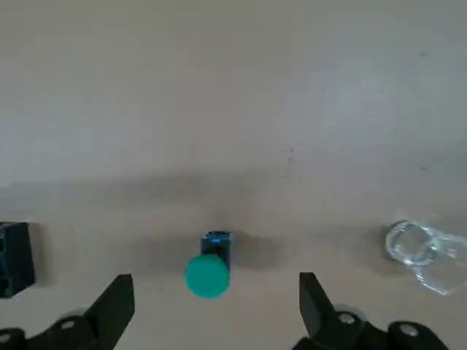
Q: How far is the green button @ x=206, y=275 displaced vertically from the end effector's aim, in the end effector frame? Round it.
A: I'd say 0.04 meters down.
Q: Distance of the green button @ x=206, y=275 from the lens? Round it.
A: Maybe 0.24 meters.
